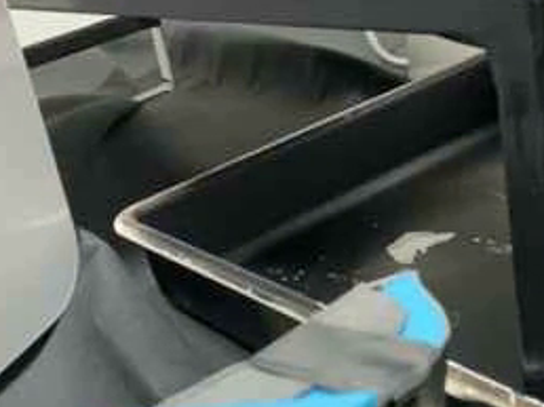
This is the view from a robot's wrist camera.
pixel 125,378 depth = 34.5 centimeters
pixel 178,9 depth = 31.2 centimeters
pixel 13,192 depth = 37.6 centimeters
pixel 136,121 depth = 68.9 centimeters
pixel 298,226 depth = 46.0 centimeters
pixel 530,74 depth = 21.2 centimeters
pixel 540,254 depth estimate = 23.1 centimeters
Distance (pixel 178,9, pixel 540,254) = 14.8 centimeters
